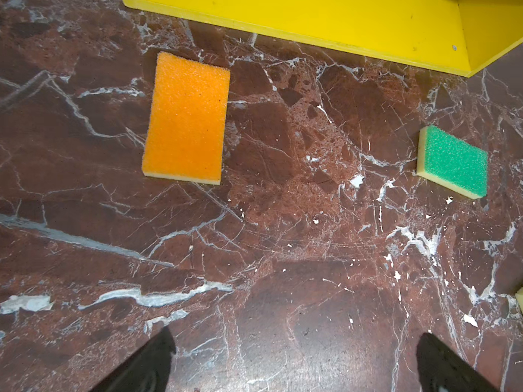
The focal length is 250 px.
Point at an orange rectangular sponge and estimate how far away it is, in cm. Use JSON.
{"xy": [186, 129], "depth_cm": 24.4}
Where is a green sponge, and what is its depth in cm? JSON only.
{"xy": [452, 163], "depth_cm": 35.7}
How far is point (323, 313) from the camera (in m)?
0.28
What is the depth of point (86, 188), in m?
0.23
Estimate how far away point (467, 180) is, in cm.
36.2
